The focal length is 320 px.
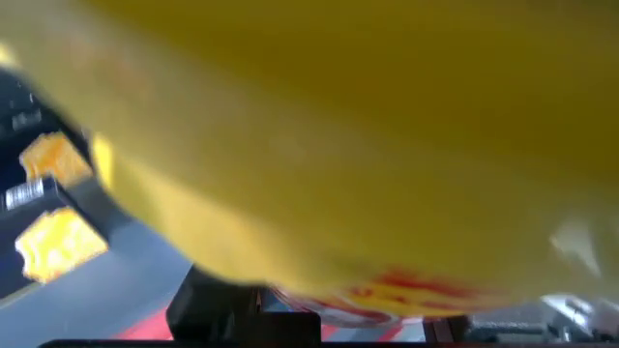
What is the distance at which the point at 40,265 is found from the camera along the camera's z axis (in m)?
0.297

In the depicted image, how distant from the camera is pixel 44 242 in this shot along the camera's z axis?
28.3cm

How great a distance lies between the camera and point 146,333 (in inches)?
10.98

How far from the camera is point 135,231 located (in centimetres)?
34.6
